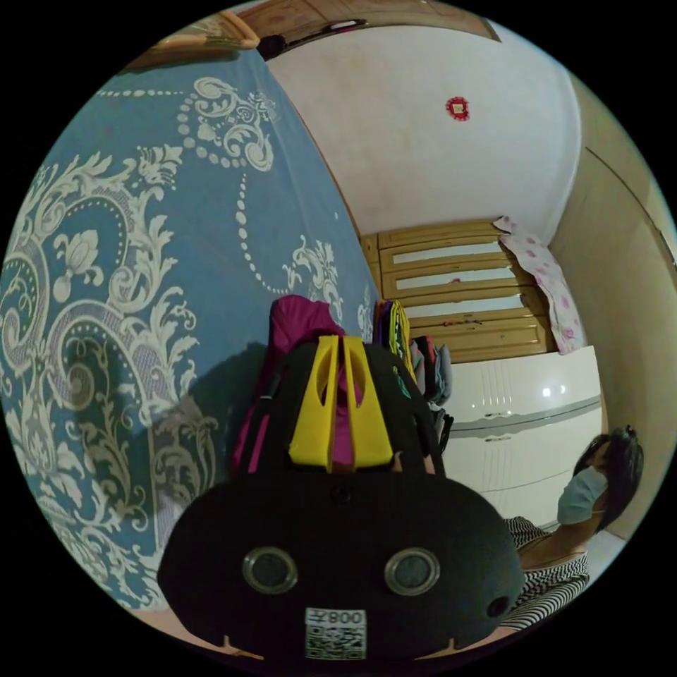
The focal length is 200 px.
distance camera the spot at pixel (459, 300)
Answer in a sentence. The camera is 2.35 metres from the spot at pixel (459, 300).
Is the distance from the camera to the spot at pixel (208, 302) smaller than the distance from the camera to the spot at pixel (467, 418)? Yes
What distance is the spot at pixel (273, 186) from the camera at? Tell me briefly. 0.37 metres.
